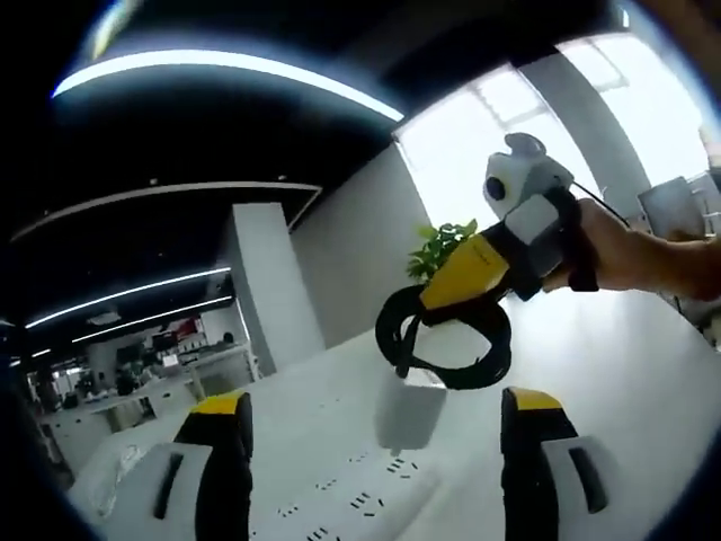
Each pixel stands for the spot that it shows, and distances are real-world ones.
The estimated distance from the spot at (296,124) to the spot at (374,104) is 0.81 metres.
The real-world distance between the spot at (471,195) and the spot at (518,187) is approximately 2.17 metres.
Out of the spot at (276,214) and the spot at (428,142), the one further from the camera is the spot at (276,214).
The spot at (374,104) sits 1.71 metres from the camera.
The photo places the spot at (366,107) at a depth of 1.74 metres.
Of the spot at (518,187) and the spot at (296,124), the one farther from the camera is the spot at (296,124).
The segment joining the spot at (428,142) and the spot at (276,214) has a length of 1.98 metres.
